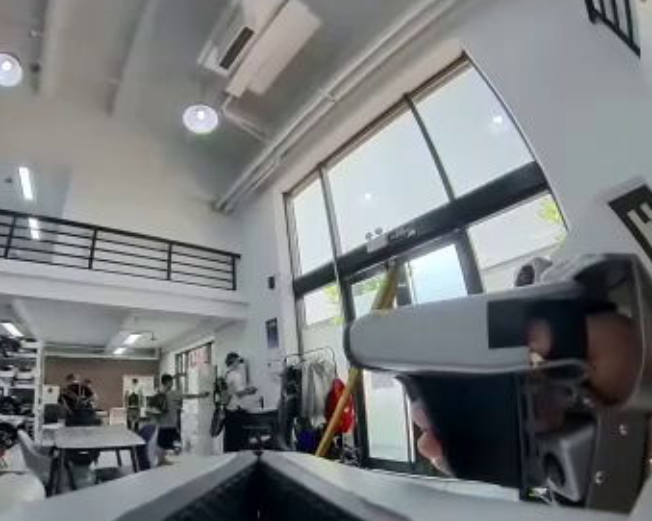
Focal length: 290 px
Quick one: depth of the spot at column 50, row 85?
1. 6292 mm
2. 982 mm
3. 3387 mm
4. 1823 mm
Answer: 3. 3387 mm
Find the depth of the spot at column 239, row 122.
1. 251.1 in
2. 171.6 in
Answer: 2. 171.6 in
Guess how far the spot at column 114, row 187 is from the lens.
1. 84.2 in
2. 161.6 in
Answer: 2. 161.6 in
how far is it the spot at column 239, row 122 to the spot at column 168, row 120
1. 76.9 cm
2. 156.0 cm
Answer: 2. 156.0 cm
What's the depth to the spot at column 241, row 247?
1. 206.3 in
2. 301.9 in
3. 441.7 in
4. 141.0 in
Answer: 1. 206.3 in
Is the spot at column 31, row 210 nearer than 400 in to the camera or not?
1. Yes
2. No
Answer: 1. Yes
